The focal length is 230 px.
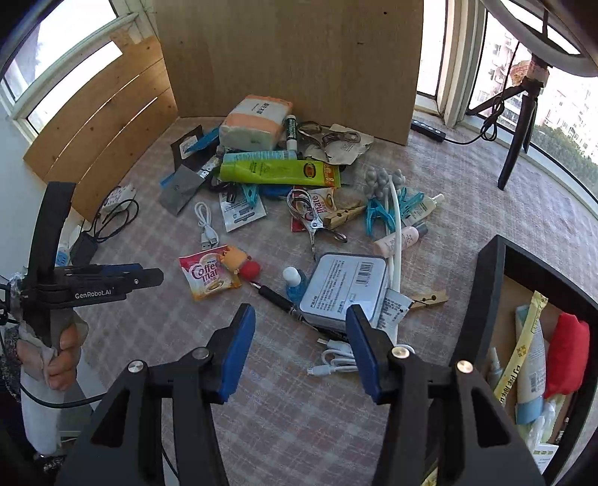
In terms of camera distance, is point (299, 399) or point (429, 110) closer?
point (299, 399)

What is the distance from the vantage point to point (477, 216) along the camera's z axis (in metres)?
0.23

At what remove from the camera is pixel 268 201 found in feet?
0.94

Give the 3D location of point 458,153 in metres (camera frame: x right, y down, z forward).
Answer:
(0.254, -0.152, 0.280)

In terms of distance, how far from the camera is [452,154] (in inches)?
11.01

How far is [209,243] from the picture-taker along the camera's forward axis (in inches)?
10.55

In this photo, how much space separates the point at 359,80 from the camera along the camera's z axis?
0.25 metres

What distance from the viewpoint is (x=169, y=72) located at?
1.181 ft

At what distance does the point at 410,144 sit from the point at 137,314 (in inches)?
18.51

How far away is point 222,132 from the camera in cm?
28.3

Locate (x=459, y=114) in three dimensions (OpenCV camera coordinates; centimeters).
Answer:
(28.8, -24.2, 28.9)

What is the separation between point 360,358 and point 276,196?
0.24 metres

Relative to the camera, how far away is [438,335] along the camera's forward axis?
0.612ft

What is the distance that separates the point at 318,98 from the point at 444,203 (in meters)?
0.24

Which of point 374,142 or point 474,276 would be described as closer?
point 474,276

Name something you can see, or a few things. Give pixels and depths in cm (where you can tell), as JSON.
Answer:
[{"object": "black pen", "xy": [280, 300], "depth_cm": 22.2}, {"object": "tabletop", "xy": [467, 194], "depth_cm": 24.7}, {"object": "black container", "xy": [489, 300], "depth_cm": 15.1}, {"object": "coiled white cable", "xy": [336, 360]}, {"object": "tissue pack", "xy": [254, 123], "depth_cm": 27.7}, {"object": "pale blue tin", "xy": [342, 288], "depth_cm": 18.7}]

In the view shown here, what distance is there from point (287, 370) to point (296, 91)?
0.38m

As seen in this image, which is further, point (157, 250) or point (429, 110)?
point (429, 110)
